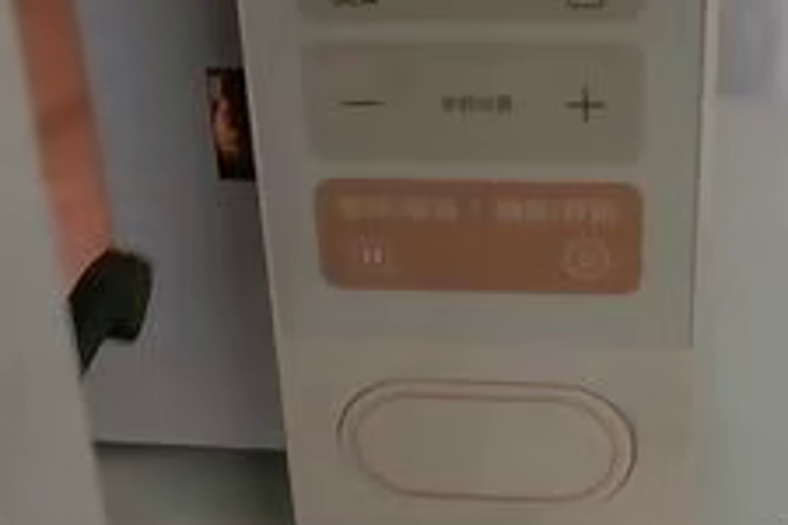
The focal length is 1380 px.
1. What's your best estimate of how long the button is?
Around 5.8 cm long.
